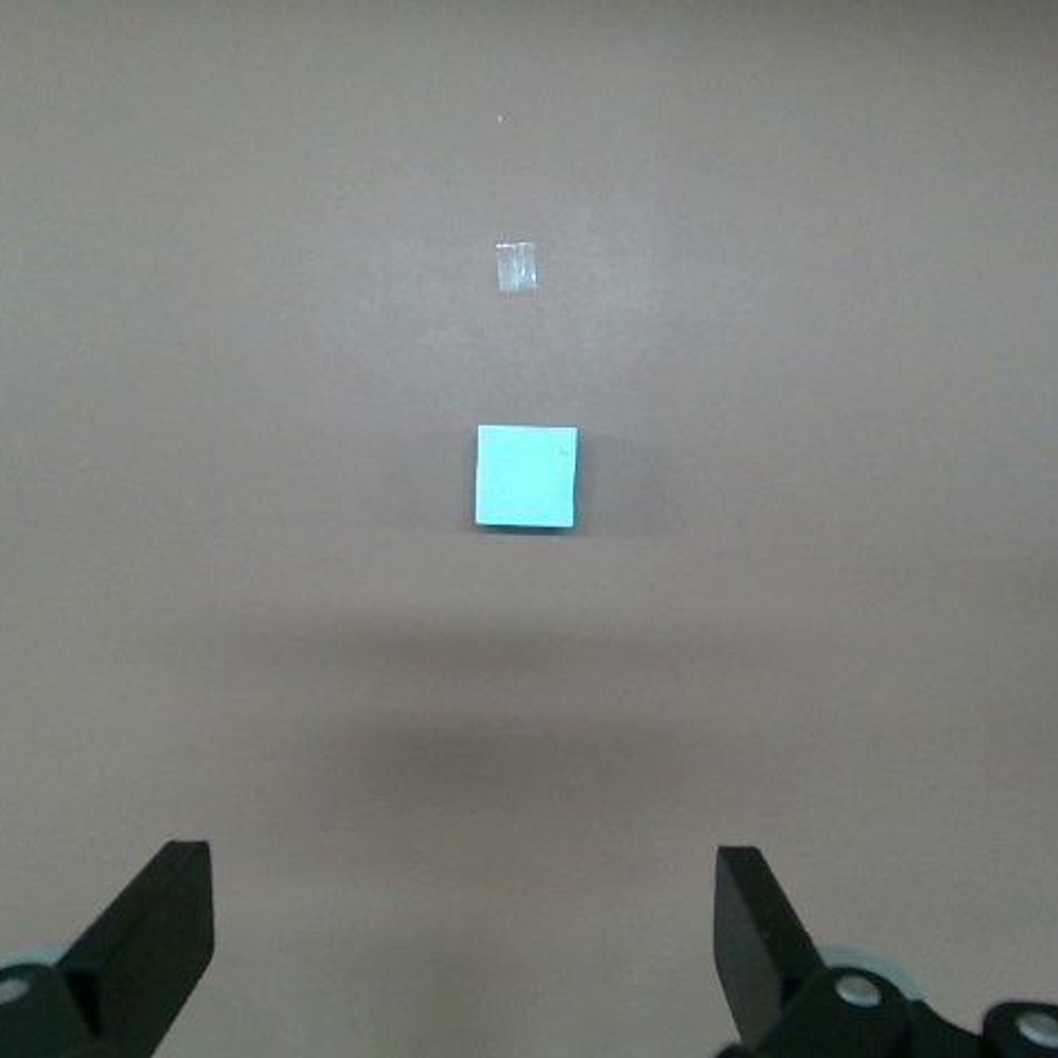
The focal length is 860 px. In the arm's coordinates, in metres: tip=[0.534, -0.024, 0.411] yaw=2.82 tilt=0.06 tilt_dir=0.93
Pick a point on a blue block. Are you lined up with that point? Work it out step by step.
Blue block: at (525, 472)
Going straight down, the gripper lands at: (516, 542)
Error right in the picture ≈ 0.008 m
Error up in the picture ≈ 0.050 m
Picture right, in the arm's axes = (cos(yaw), sin(yaw)) = (cos(2.82), sin(2.82)) = (-0.949, 0.316)
Picture up, in the arm's axes = (-sin(yaw), cos(yaw)) = (-0.316, -0.949)
Move = error right × picture right + error up × picture up = 0.008 × (-0.949, 0.316) + 0.050 × (-0.316, -0.949) = (-0.023, -0.045) m
Goal = tip + move = (0.534, -0.024) + (-0.023, -0.045) = (0.511, -0.069) m
Distance to move = √((-0.023)² + (-0.045)²) = 0.051 m
Lined up (within 0.02 m)? 0.051 ≥ 0.02, so no
